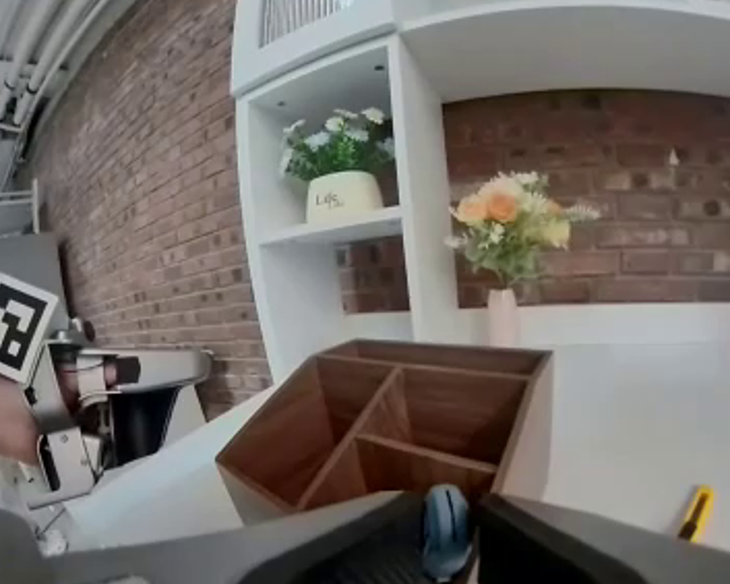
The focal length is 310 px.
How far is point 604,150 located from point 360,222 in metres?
0.53

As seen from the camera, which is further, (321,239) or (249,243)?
(321,239)

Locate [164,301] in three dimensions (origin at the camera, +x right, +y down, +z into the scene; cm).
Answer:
(-80.9, 1.9, 122.3)

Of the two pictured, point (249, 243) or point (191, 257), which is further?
point (191, 257)

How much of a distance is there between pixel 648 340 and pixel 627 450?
0.38 m

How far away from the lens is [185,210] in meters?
1.09

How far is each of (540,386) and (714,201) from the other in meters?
0.71

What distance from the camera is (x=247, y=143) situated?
1.693ft

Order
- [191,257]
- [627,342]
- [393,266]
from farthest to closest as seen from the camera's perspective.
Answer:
[191,257], [393,266], [627,342]

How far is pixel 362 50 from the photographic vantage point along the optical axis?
0.40m

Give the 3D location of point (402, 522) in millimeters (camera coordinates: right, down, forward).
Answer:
(8, 71, 81)

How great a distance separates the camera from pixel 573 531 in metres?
0.05

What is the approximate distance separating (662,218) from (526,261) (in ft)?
1.35

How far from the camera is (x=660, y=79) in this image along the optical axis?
0.35m

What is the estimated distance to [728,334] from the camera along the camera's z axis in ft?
1.10

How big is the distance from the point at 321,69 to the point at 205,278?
83.8 cm

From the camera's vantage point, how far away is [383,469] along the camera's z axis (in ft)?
0.54

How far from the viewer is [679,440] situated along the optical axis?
18.1 centimetres

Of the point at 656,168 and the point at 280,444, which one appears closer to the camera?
the point at 280,444

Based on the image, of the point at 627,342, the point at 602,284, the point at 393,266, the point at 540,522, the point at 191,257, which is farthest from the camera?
the point at 191,257

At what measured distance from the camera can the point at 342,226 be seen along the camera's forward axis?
449 mm

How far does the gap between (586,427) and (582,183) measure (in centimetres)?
52.1

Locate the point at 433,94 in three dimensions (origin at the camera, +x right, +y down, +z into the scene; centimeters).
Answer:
(10.5, -36.1, 52.0)
